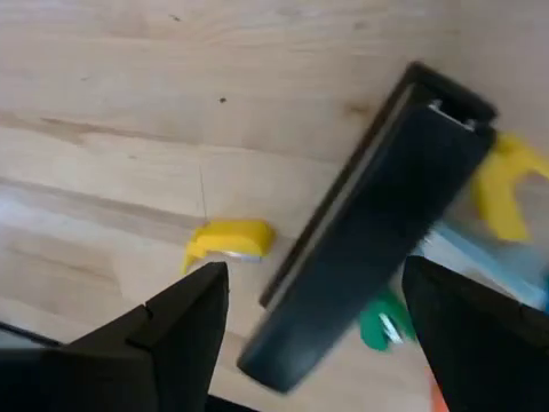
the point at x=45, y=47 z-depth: 7.4 inches
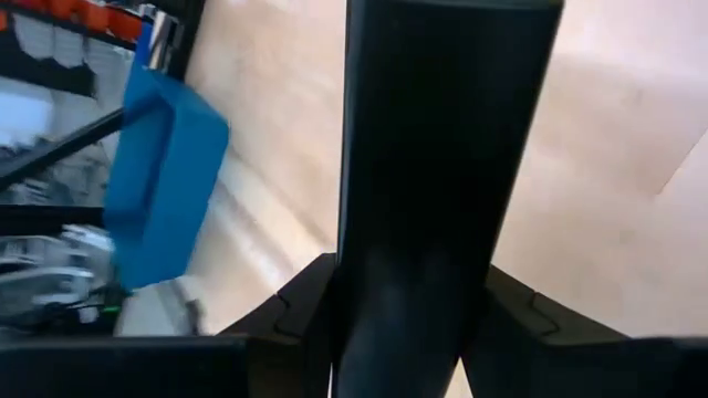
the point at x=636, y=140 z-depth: 6.7 inches
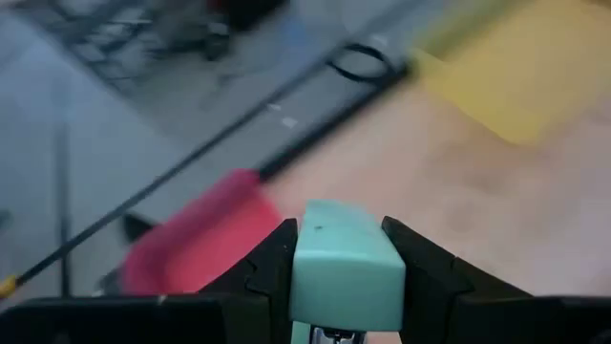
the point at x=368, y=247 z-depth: 3.3 inches
